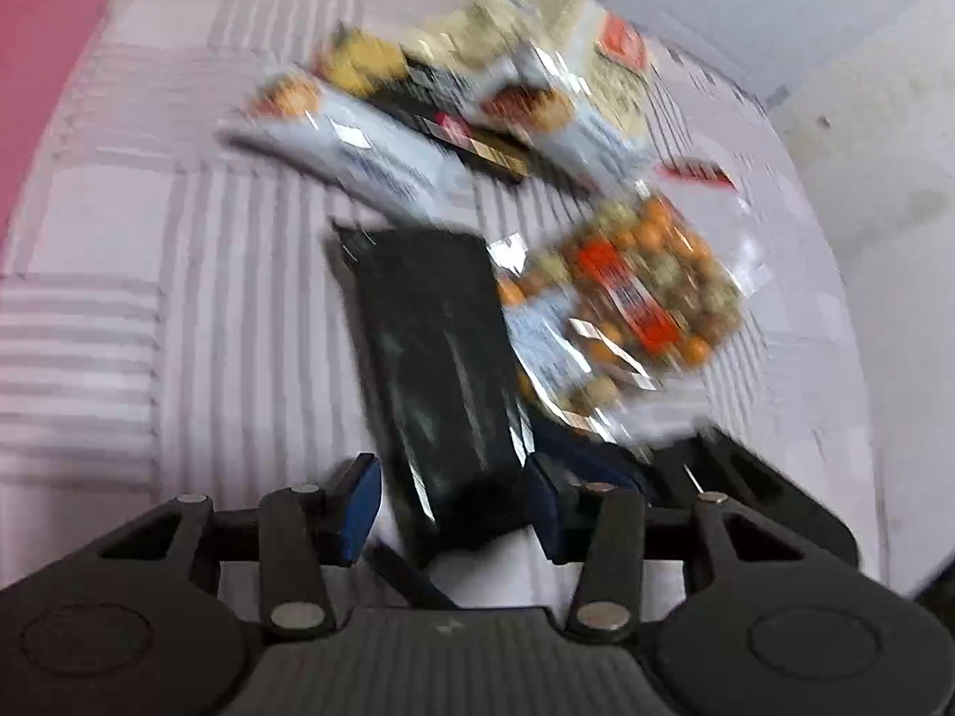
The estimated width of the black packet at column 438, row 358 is 4.9 centimeters.
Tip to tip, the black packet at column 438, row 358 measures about 11.0 centimeters.
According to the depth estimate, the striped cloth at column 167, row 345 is 15.8 centimeters from the camera.
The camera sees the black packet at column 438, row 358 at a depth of 16.9 centimeters.
